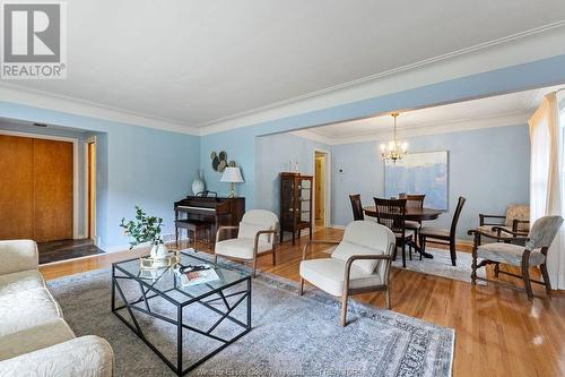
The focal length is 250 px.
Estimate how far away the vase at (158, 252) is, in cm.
226.4
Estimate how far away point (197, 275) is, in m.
2.049
